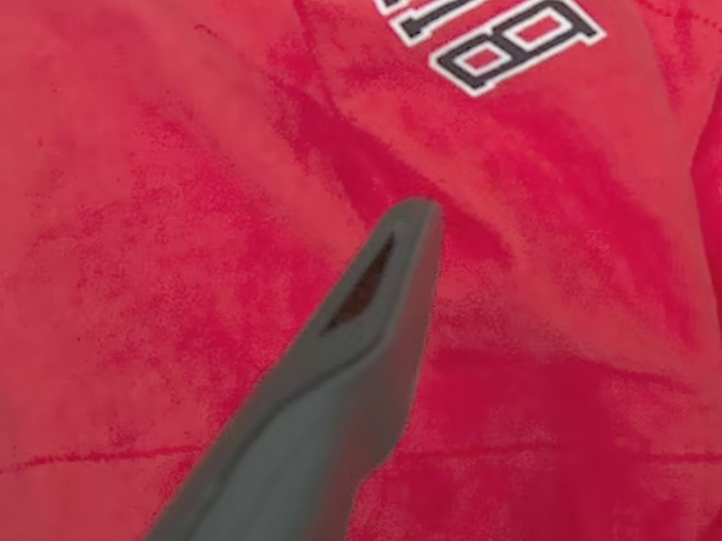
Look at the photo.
<question>How far from the camera would you say the surface at (607,328) is? In centimetres, please. Write numbers in words.</question>
<answer>thirteen centimetres</answer>
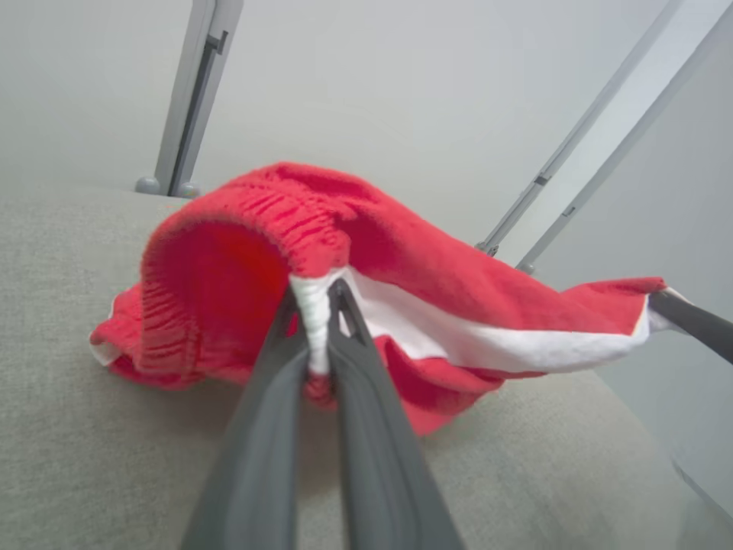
<question>How far from the camera would you say the surface at (660,90) is? In centimetres, please. Write numbers in words.</question>
<answer>one hundred one centimetres</answer>
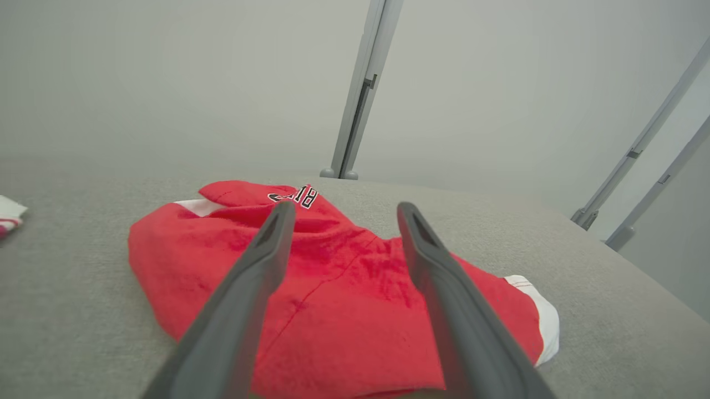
<question>How far from the camera would you say the surface at (274,177) is? In centimetres, please. Write numbers in words.</question>
<answer>forty centimetres</answer>
